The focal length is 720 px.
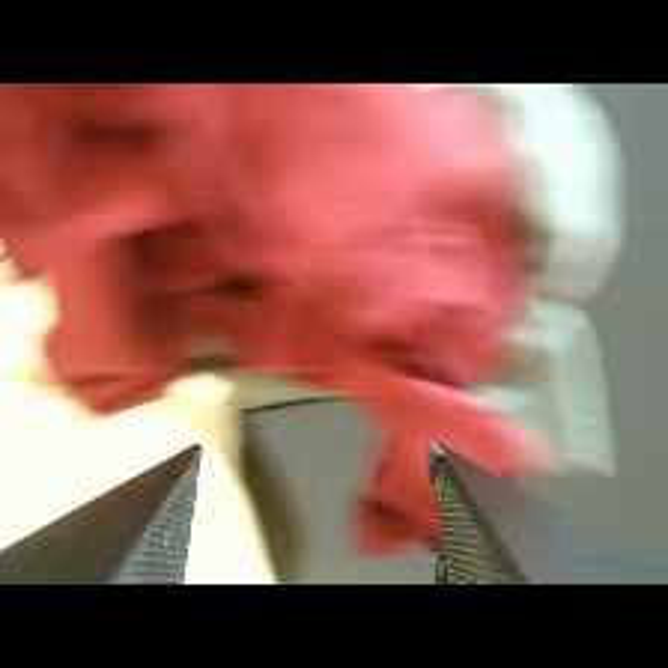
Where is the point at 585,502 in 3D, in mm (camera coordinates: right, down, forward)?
(143, 82, 373)

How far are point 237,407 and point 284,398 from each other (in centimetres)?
3.1

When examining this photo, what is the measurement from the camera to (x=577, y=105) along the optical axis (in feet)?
1.321

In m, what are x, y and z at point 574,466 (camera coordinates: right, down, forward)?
(0.138, 0.064, 0.376)

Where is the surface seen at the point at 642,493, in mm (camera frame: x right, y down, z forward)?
(170, 76, 367)

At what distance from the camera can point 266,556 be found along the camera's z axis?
41.3cm

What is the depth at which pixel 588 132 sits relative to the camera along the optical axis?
0.399 meters

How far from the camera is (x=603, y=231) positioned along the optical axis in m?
0.392

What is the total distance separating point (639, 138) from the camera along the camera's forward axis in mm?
395

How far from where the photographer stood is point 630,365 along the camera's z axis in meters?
0.378

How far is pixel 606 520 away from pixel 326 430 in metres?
0.156

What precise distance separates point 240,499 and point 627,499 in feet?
0.695

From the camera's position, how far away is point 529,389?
1.249ft

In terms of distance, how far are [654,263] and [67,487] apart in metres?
0.367

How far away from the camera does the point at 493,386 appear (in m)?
0.383

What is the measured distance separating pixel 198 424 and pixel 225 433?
18 millimetres

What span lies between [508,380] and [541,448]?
0.040 meters

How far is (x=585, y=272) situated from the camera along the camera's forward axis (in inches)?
15.36
